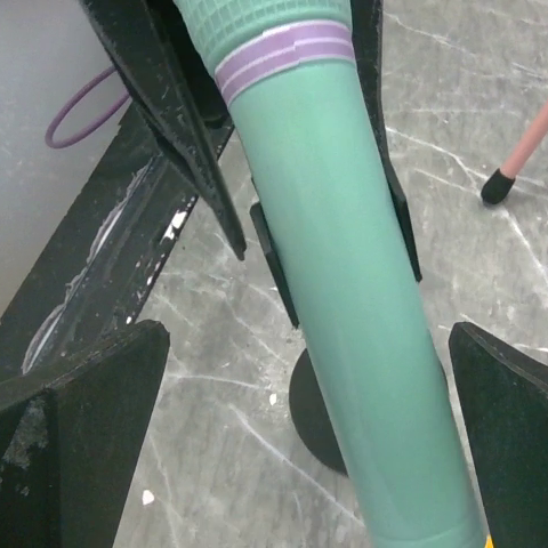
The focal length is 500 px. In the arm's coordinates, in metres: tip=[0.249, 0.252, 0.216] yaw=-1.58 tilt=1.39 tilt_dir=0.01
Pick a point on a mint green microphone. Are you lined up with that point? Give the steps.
Mint green microphone: pixel (275, 48)
Where the gripper would land if lowered straight down: (303, 333)
Offset right in the picture ≈ 0.004 m
Offset up in the picture ≈ 0.044 m
Picture right, in the arm's axes = (cos(yaw), sin(yaw)) = (cos(-1.58), sin(-1.58)) = (-0.009, -1.000)
Picture up, in the arm's axes = (-sin(yaw), cos(yaw)) = (1.000, -0.009)
Move = offset right × picture right + offset up × picture up = 0.004 × (-0.009, -1.000) + 0.044 × (1.000, -0.009) = (0.044, -0.004) m
Target = tip + move = (0.249, 0.252) + (0.044, -0.004) = (0.293, 0.248) m
Length of the move = √(0.044² + (-0.004)²) = 0.044 m
Lined up (within 0.02 m)? 0.044 ≥ 0.02, so no
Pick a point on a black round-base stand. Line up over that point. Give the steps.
Black round-base stand: pixel (308, 410)
Where the gripper would land if lowered straight down: (303, 333)
Offset right in the picture ≈ -0.033 m
Offset up in the picture ≈ 0.028 m, after correcting for the viewing angle (in raw pixels, the point is below the landing spot)
Picture right, in the arm's axes = (cos(yaw), sin(yaw)) = (cos(-1.58), sin(-1.58)) = (-0.009, -1.000)
Picture up, in the arm's axes = (-sin(yaw), cos(yaw)) = (1.000, -0.009)
Move = offset right × picture right + offset up × picture up = -0.033 × (-0.009, -1.000) + 0.028 × (1.000, -0.009) = (0.028, 0.033) m
Target = tip + move = (0.249, 0.252) + (0.028, 0.033) = (0.277, 0.285) m
Length of the move = √(0.028² + 0.033²) = 0.043 m
Lined up to begin with (within 0.02 m)? 0.043 ≥ 0.02, so no
